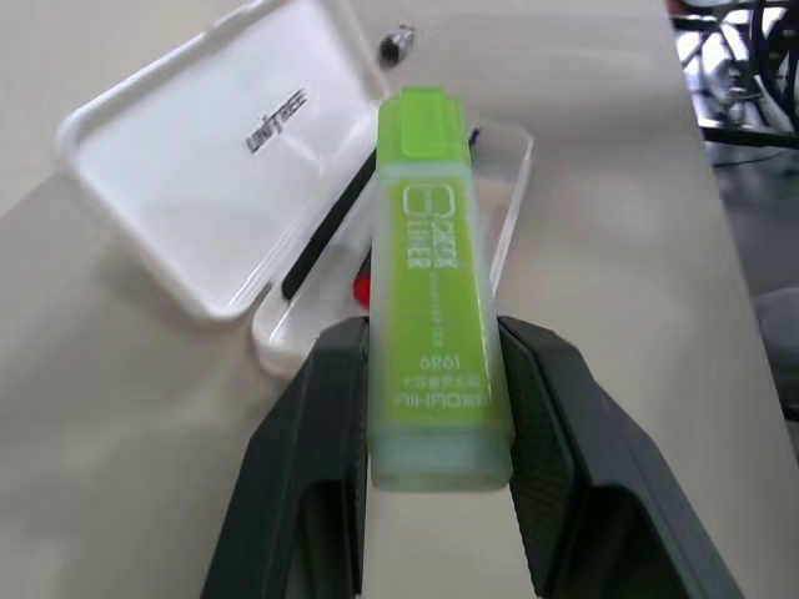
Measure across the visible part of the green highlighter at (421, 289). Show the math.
Physical size ≈ 2.3 cm
Endpoints: (371, 289), (490, 289)
Size in the image = 490 - 371 = 119 px
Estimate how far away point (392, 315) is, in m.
0.091
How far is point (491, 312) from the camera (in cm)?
9.1
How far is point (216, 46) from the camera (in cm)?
19.8
